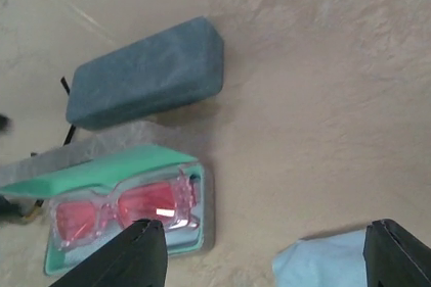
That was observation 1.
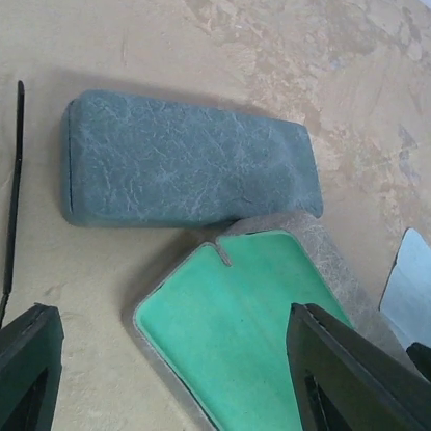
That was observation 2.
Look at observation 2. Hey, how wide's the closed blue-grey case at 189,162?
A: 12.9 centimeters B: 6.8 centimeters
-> B
